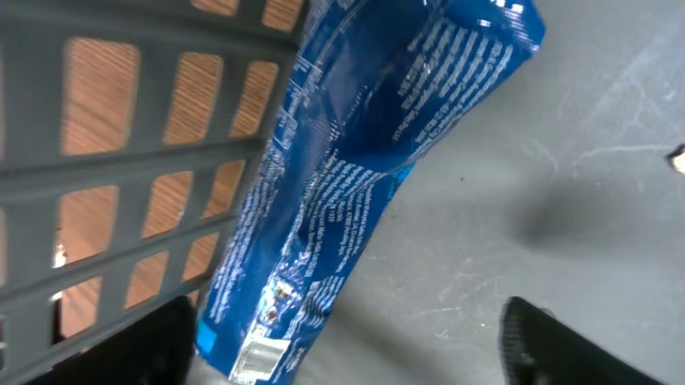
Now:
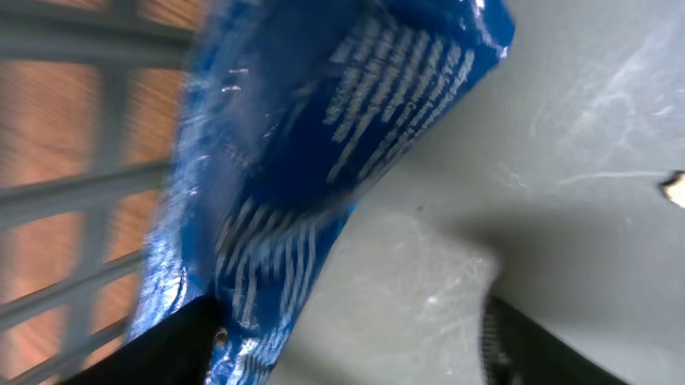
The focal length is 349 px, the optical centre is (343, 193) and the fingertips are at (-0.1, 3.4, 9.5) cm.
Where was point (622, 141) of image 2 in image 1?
[635, 120]
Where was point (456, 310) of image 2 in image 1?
[490, 268]
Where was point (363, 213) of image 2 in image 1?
[413, 184]
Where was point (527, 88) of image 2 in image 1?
[555, 77]
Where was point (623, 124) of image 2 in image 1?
[636, 106]
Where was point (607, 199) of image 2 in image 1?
[623, 169]
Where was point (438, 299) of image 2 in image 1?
[475, 259]
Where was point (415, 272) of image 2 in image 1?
[456, 235]
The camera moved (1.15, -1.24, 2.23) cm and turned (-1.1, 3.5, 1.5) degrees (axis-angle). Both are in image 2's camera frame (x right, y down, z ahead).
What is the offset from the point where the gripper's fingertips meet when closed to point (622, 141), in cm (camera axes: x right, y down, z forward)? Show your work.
Same point in image 1: (635, 120)
Lens distortion: small
With the camera's turn undone = (635, 120) rotated by (1.1, -3.5, -1.5) degrees = (600, 110)
Disparity in y = 110 - 141 = -31 px
Pixels from centre = 110 - 193 = -83 px
Depth = (focal length * move down - pixels from centre * move ahead) / disparity = (349 * (-1.24) - (-83) * 2.23) / (-31) = (-432.76 - (-185.09)) / (-31) = -247.67 / (-31) = 8.0 cm
Right of the camera = (x - centre x) * depth / focal length = (622 - 343) * 8.0 / 349 = 6.4 cm
Down from the camera = (y - centre y) * depth / focal length = (141 - 193) * 8.0 / 349 = -1.2 cm
Offset = (right, down, depth) - fingertips = (6.4, -1.2, 8.0) - (-0.1, 3.4, 9.5) = (6.5, -4.6, -1.5) cm
Between the fingers? no
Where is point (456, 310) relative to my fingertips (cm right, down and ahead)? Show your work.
Same point in image 1: (490, 268)
Lens distortion: small
With the camera's turn undone = (490, 268) rotated by (1.1, -3.5, -1.5) degrees = (467, 256)
Disparity in y = 256 - 310 = -54 px
Pixels from centre = 256 - 193 = 63 px
Depth = (focal length * move down - pixels from centre * move ahead) / disparity = (349 * (-1.24) - 63 * 2.23) / (-54) = (-432.76 - 140.49) / (-54) = -573.25 / (-54) = 10.6 cm
Right of the camera = (x - centre x) * depth / focal length = (456 - 343) * 10.6 / 349 = 3.4 cm
Down from the camera = (y - centre y) * depth / focal length = (310 - 193) * 10.6 / 349 = 3.6 cm
Offset = (right, down, depth) - fingertips = (3.4, 3.6, 10.6) - (-0.1, 3.4, 9.5) = (3.5, 0.2, 1.1) cm
Between the fingers? maybe
